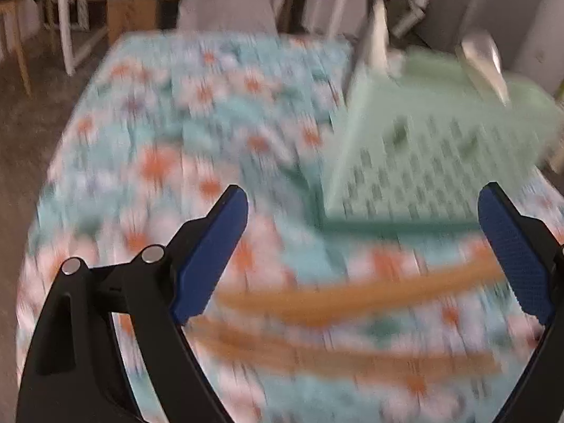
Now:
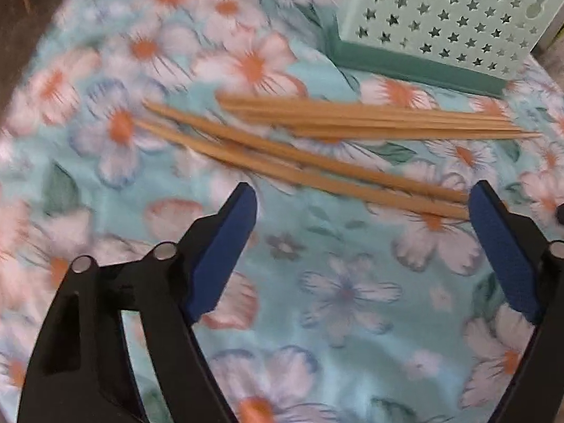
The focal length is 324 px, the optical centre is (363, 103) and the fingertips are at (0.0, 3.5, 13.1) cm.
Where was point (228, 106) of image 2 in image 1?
[223, 300]
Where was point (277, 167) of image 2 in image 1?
[272, 355]
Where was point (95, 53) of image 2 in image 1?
[93, 244]
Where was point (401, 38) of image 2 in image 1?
[387, 202]
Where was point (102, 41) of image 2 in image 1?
[97, 228]
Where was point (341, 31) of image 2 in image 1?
[325, 203]
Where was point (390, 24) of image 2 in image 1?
[374, 193]
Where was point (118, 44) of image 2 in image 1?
[112, 235]
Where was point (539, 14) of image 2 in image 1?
[529, 150]
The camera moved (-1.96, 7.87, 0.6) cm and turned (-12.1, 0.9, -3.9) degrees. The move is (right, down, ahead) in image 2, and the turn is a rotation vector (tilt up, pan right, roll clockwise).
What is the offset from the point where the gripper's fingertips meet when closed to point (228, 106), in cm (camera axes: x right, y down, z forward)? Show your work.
Same point in image 1: (223, 300)
Lens distortion: too large to triangulate
Depth ≈ 17.4 cm
Right of the camera ≈ -7.8 cm
Down from the camera ≈ 0.2 cm
Offset = (right, down, depth) − fingertips = (-7.8, 0.2, 17.4) − (0.0, 3.5, 13.1) = (-7.8, -3.3, 4.3) cm
Between the fingers? no
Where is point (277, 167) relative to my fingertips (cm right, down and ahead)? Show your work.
Same point in image 1: (272, 355)
Lens distortion: too large to triangulate
Depth ≈ 15.9 cm
Right of the camera ≈ -4.4 cm
Down from the camera ≈ 3.3 cm
Offset = (right, down, depth) − fingertips = (-4.4, 3.3, 15.9) − (0.0, 3.5, 13.1) = (-4.4, -0.2, 2.8) cm
Between the fingers? no
